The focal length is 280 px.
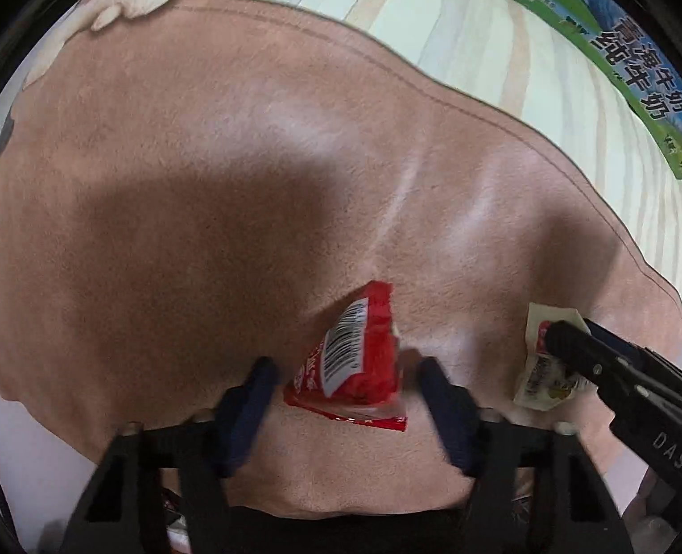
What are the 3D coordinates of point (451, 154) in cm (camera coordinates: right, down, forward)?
(4.6, -5.2, 10.0)

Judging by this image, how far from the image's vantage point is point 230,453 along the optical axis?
6.2 centimetres

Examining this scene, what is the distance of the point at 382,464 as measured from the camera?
12.2 cm

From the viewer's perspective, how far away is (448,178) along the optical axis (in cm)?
10.1

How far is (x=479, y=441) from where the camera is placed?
6.4 cm

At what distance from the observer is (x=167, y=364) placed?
103 millimetres

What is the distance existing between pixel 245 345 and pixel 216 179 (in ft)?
0.227

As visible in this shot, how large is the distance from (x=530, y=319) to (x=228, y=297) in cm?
13.9

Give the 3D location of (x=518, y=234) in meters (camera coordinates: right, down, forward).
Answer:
(0.080, -0.020, 0.104)

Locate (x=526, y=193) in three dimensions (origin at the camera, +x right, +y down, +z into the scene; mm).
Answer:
(85, -40, 101)

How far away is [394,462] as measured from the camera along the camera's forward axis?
12.2 centimetres

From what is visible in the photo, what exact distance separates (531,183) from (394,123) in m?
0.069

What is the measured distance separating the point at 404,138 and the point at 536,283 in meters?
0.091

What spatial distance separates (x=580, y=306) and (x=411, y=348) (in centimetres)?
10.1

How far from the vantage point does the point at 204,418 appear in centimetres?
7.3

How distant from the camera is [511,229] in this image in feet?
0.342

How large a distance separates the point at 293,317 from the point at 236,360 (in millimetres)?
32

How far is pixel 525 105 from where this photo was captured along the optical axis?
0.293 feet
